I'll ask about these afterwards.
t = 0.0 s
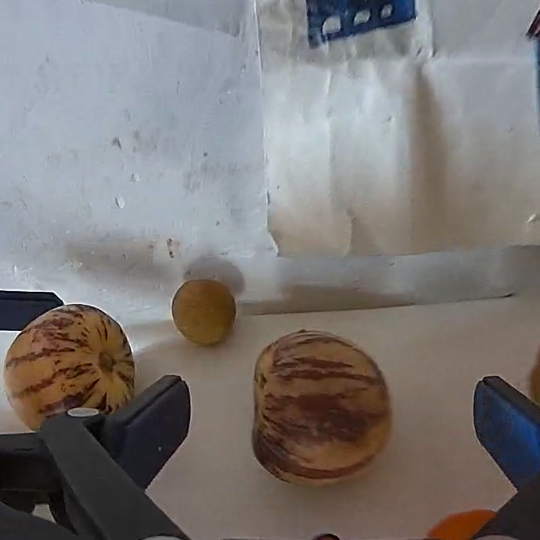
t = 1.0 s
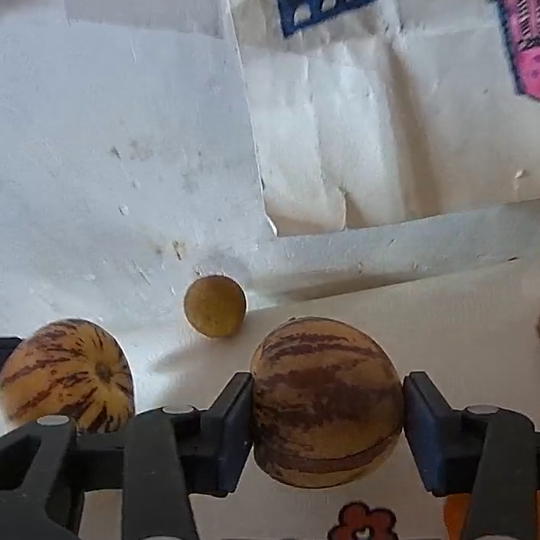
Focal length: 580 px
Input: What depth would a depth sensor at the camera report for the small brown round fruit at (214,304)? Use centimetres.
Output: 23.3
